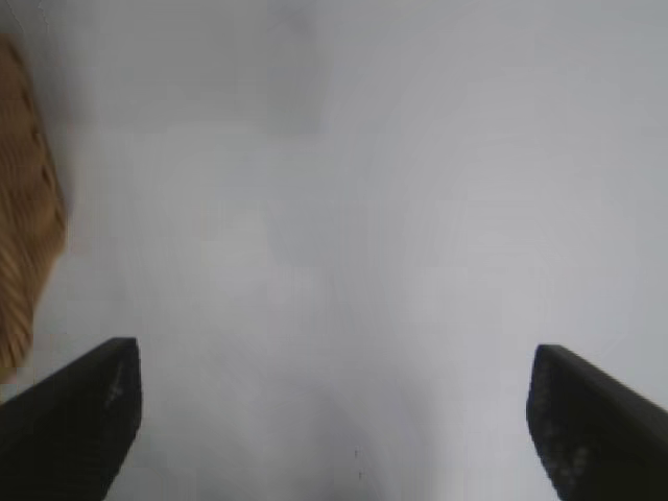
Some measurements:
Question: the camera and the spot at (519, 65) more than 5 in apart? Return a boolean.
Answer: true

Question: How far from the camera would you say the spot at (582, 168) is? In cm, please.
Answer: 27.6 cm

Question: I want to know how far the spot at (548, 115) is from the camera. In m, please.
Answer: 0.265 m

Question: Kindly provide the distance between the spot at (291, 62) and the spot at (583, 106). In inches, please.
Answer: 5.7 in

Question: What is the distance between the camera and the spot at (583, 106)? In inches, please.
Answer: 10.4 in

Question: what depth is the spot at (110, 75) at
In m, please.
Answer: 0.254 m

